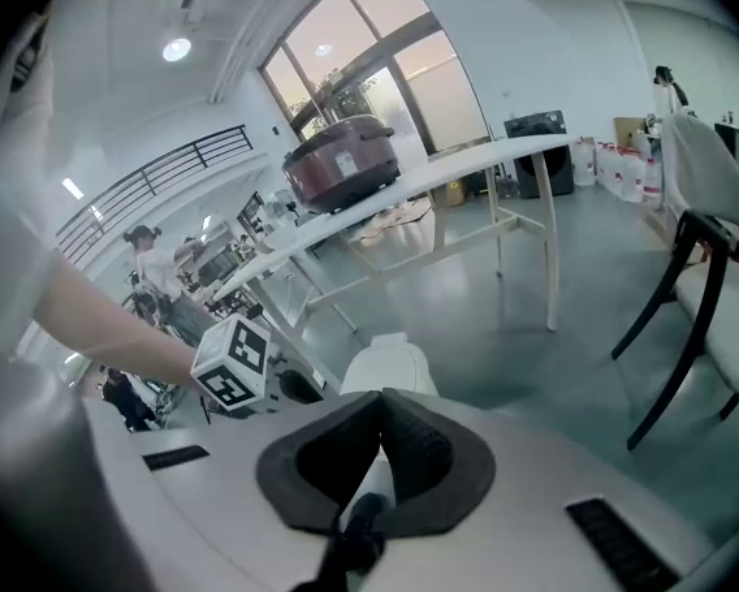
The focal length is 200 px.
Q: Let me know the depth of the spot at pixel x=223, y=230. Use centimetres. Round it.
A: 595cm
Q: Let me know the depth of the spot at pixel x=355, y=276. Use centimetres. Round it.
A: 211cm
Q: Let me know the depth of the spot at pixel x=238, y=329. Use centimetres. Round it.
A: 21cm
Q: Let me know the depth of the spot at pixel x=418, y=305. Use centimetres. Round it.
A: 123cm
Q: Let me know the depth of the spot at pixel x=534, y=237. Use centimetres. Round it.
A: 113cm
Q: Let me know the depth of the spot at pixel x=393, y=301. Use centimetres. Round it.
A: 139cm
